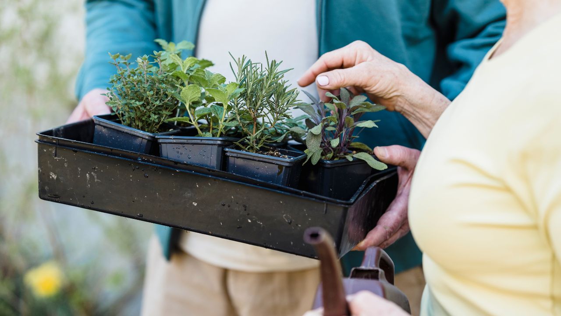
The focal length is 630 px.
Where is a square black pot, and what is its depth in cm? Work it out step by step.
Pixel: (126, 135)
Endpoints: (94, 131), (176, 132)
Size in pixels = sqrt((176 - 94)^2 + (132 - 131)^2) = 82 px
Real size: about 9.9 cm
Depth = focal length * real size / size in pixels = 630 * 9.9 / 82 = 76.1 cm
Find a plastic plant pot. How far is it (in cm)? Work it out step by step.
Pixel: (333, 175)
Endpoints: (302, 172), (378, 171)
Size in pixels = sqrt((378 - 302)^2 + (172 - 171)^2) = 76 px
Real size: about 9.1 cm
Depth = focal length * real size / size in pixels = 630 * 9.1 / 76 = 75.4 cm
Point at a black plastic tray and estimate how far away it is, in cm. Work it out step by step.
Pixel: (201, 196)
Endpoints: (38, 165), (372, 227)
Size in pixels = sqrt((372 - 38)^2 + (227 - 165)^2) = 340 px
Real size: about 38.1 cm
Depth = focal length * real size / size in pixels = 630 * 38.1 / 340 = 70.6 cm
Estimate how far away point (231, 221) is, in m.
0.695
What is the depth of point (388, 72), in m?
0.769
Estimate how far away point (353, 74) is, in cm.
75.6
